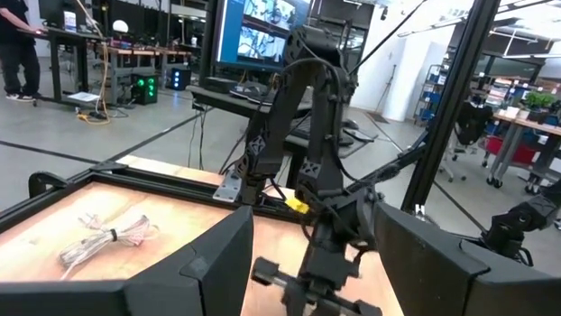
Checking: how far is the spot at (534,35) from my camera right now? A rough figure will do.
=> Approximately 4.8 meters.
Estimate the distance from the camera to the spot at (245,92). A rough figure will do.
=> Approximately 1.3 meters.
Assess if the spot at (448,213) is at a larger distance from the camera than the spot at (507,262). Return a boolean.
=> True
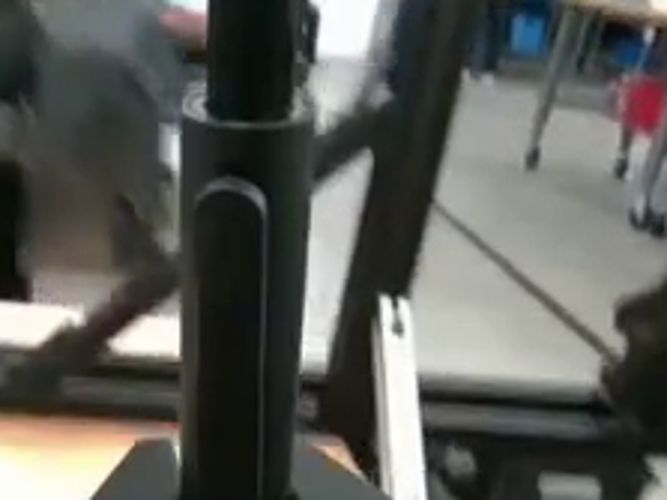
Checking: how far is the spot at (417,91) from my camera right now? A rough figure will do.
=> Approximately 0.6 meters.
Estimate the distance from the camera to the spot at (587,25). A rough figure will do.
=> Approximately 6.1 meters.
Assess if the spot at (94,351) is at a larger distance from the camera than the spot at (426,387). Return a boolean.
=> False
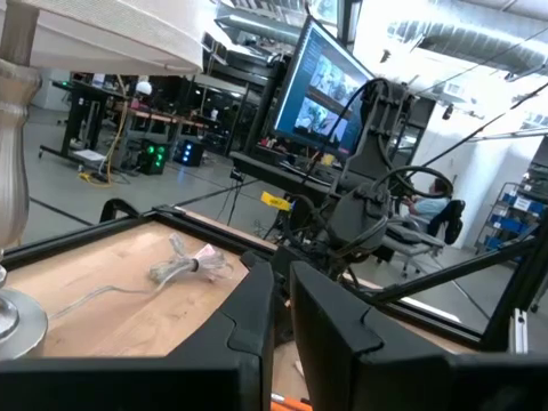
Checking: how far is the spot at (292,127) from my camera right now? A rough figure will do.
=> Approximately 1.4 meters.
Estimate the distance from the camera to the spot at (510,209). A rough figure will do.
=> Approximately 5.1 meters.
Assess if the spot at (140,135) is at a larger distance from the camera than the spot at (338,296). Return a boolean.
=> True
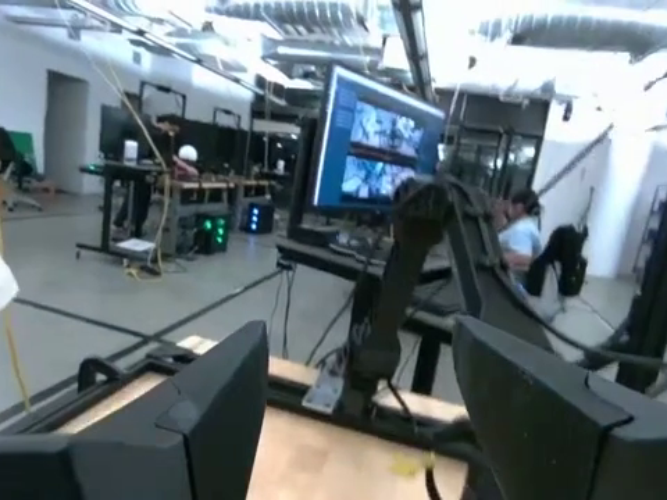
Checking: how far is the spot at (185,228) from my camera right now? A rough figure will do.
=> Approximately 5.1 meters.
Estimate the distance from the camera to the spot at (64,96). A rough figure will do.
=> Approximately 5.7 meters.
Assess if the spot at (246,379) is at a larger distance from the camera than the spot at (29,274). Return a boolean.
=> False
